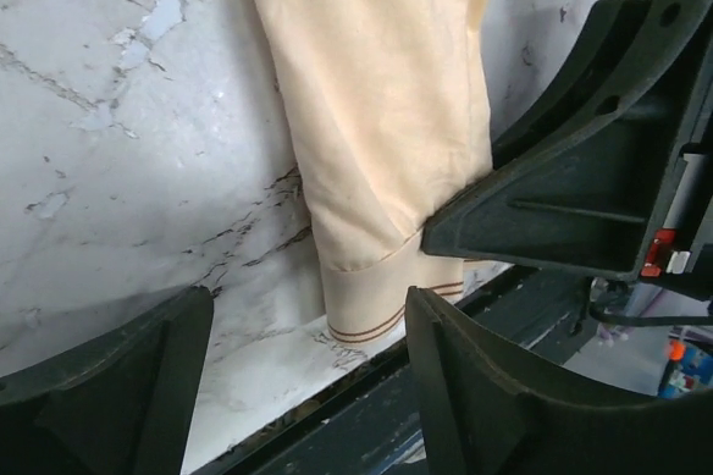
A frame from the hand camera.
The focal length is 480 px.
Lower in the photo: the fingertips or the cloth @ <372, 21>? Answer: the fingertips
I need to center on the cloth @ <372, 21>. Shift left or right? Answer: right
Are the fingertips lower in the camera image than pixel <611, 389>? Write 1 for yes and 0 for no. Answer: 0
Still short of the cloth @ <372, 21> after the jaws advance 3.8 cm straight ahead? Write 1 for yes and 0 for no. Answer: 1
